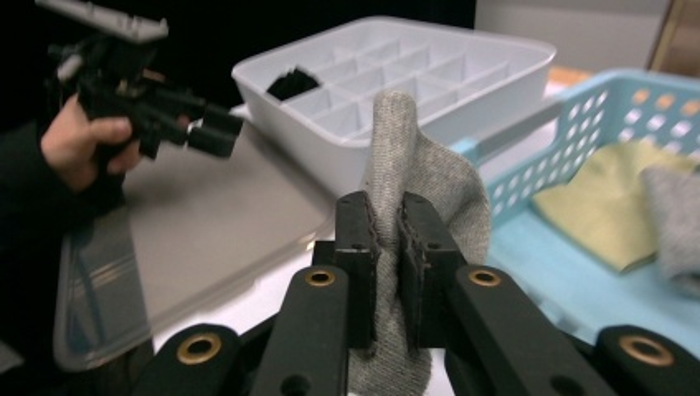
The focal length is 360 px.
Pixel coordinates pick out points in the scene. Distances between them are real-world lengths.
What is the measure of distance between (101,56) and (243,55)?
92.3 centimetres

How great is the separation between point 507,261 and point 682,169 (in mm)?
134

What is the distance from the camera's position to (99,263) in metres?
0.32

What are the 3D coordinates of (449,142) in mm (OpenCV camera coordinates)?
(82, -45, 292)

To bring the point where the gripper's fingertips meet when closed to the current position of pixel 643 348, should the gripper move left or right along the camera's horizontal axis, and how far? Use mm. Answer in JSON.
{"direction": "right", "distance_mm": 37}

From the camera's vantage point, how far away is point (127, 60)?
1.022 ft

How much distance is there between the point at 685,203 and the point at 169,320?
0.34m

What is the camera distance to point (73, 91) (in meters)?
0.30

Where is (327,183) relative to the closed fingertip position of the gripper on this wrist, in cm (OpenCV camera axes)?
(-2.8, -1.9, 21.7)

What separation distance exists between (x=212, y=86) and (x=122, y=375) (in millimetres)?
979

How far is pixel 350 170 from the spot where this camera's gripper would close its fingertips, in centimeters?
16.4

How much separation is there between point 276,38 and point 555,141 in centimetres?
111.4

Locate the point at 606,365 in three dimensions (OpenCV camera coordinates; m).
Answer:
(0.039, 0.025, 0.054)

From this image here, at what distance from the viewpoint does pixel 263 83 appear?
1.601 feet

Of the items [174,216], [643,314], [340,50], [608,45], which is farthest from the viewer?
[608,45]

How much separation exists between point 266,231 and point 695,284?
0.947 ft

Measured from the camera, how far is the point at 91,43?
294 mm

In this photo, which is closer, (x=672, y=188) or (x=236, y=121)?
(x=672, y=188)

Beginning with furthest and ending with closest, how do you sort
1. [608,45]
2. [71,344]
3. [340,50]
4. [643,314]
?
[608,45], [340,50], [71,344], [643,314]

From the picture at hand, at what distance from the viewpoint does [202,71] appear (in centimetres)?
109.9

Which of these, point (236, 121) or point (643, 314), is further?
point (236, 121)

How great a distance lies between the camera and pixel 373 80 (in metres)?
0.44

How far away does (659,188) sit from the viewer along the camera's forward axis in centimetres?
21.8

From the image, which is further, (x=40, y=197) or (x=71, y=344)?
(x=40, y=197)

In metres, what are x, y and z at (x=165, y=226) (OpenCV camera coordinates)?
(-0.177, 0.028, 0.346)

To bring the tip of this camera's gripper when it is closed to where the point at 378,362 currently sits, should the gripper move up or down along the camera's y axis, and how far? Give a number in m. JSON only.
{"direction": "down", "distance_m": 0.033}

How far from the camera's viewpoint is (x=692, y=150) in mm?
242
